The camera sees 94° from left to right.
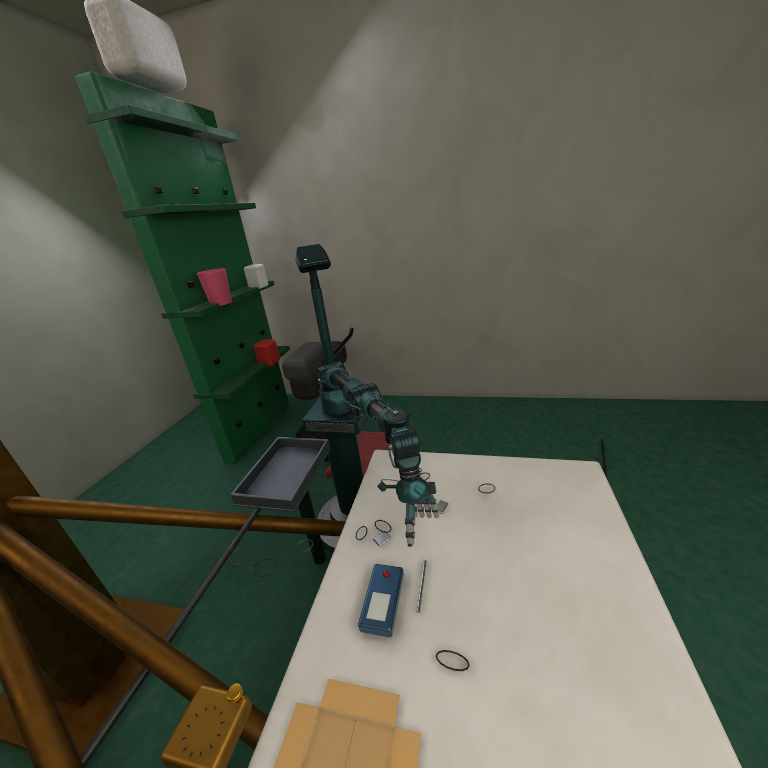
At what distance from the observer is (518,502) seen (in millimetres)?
1245

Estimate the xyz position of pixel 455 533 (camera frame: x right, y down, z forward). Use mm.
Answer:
(234, 488, 1157)

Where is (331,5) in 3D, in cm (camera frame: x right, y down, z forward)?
(-34.4, -248.1, 232.1)

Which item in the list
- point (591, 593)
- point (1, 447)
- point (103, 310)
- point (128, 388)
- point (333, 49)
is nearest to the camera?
point (591, 593)

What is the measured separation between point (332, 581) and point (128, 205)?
7.478ft

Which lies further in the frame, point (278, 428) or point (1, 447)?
point (278, 428)

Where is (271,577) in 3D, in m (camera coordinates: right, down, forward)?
(-0.600, 1.033, 1.890)

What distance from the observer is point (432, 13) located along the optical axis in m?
2.23

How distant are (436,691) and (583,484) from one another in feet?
2.79

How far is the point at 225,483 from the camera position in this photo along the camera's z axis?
262.5 cm

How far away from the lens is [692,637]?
1.44 meters

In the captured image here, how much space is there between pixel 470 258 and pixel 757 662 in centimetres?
264.5

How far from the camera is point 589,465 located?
1.37 metres

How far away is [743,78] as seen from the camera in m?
2.06

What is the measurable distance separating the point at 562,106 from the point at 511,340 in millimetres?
1615

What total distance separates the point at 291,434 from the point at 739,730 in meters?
2.88

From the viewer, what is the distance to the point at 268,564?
1964 mm

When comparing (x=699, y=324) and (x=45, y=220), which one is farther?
(x=699, y=324)

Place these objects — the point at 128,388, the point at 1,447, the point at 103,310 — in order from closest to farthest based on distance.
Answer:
the point at 1,447
the point at 103,310
the point at 128,388

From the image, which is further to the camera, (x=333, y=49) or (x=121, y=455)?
(x=121, y=455)

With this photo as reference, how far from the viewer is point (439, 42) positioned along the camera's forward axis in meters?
2.29

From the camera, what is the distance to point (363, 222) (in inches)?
113.71

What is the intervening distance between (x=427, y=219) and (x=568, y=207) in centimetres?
100.9
